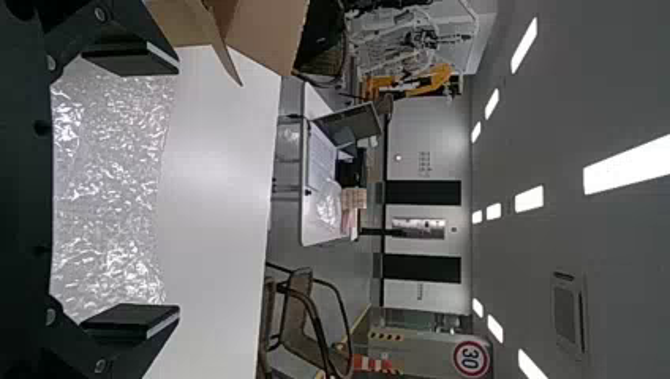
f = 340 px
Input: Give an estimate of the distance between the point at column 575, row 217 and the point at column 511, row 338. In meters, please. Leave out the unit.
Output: 3.21
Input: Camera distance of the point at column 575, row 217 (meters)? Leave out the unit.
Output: 3.64
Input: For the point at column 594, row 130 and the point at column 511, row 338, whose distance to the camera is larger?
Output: point at column 511, row 338
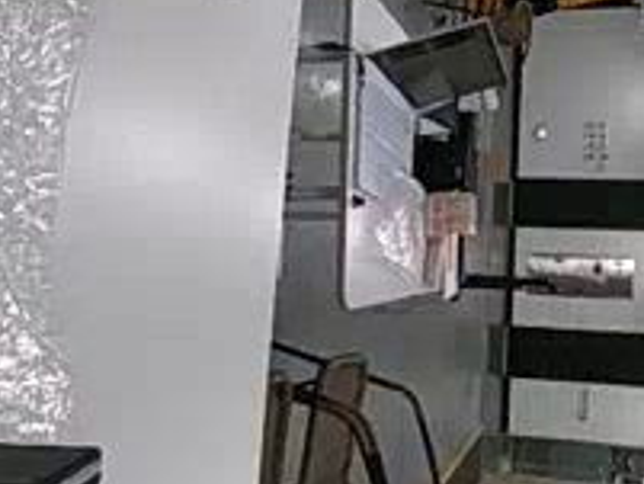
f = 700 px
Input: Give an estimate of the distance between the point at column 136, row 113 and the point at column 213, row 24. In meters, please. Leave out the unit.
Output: 0.13
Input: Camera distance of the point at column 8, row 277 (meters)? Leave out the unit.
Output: 0.37
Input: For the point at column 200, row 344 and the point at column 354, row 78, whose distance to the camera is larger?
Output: point at column 354, row 78
